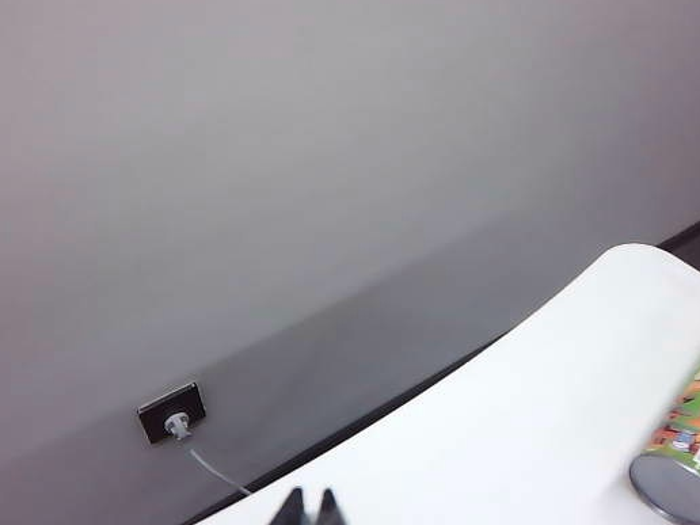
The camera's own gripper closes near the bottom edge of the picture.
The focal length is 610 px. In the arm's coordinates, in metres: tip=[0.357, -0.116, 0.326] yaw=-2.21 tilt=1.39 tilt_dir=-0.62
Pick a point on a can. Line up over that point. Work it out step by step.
Can: pixel (691, 467)
Spot straight below the gripper: below the image
Offset right in the image ≈ 0.207 m
Offset up in the image ≈ 0.196 m
Image right, in the arm's axes = (cos(yaw), sin(yaw)) = (cos(-2.21), sin(-2.21)) = (-0.597, -0.803)
Image up, in the arm's axes = (-sin(yaw), cos(yaw)) = (0.803, -0.597)
Move = offset right × image right + offset up × image up = 0.207 × (-0.597, -0.803) + 0.196 × (0.803, -0.597) = (0.034, -0.283) m
Target = tip + move = (0.357, -0.116) + (0.034, -0.283) = (0.391, -0.399) m
Length of the move = √(0.034² + (-0.283)²) = 0.285 m
Already lined up (within 0.02 m)? 0.285 ≥ 0.02, so no
